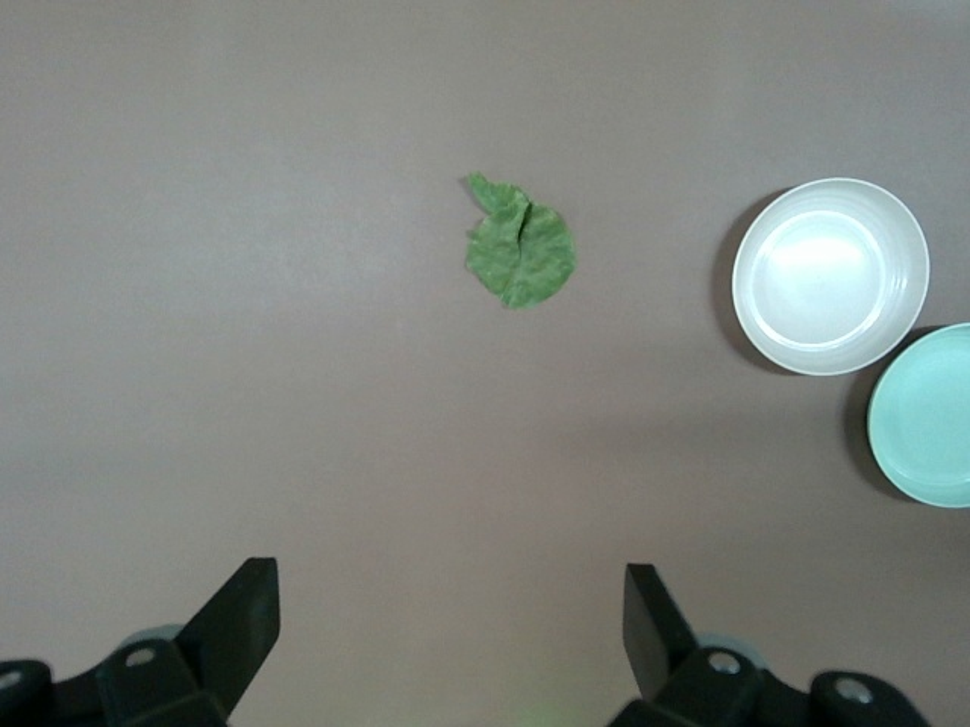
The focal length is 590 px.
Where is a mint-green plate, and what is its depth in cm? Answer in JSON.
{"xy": [920, 397], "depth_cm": 62.3}
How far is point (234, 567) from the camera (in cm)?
67.0
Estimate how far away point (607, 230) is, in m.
0.611
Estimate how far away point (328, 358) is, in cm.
63.4
